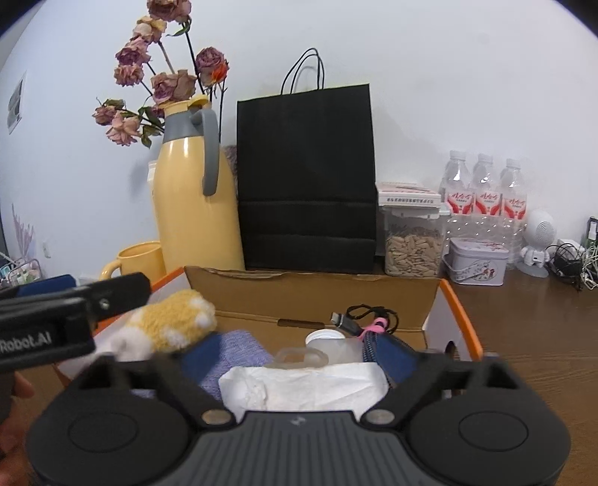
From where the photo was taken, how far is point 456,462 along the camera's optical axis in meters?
0.037

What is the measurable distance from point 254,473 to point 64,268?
1514mm

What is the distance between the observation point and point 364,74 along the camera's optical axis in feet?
1.474

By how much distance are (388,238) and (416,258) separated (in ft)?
0.188

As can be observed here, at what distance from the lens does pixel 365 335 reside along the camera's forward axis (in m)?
0.218

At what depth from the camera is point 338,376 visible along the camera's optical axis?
0.561ft

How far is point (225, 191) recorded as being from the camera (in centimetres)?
40.6

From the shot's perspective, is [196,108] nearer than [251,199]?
Yes

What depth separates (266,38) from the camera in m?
0.461

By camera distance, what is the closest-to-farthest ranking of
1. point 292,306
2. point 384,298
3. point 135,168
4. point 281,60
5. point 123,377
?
point 123,377
point 384,298
point 292,306
point 281,60
point 135,168

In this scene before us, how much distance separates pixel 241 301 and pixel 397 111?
0.458m

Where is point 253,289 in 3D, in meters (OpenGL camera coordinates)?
(-0.058, -0.024, -0.339)

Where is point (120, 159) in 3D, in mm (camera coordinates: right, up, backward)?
(-561, 344, -689)

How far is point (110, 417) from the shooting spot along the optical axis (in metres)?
0.047

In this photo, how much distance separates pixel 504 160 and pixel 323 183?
0.390 m

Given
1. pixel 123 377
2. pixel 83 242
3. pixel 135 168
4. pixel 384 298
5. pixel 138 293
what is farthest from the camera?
pixel 83 242

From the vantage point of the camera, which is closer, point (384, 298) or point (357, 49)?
point (384, 298)

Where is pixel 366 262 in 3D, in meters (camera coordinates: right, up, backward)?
(0.115, 0.012, -0.473)

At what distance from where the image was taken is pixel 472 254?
397 millimetres

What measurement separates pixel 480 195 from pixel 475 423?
1.712 feet

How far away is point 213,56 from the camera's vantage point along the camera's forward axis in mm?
348

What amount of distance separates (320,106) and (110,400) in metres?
0.477

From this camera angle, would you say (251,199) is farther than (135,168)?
No
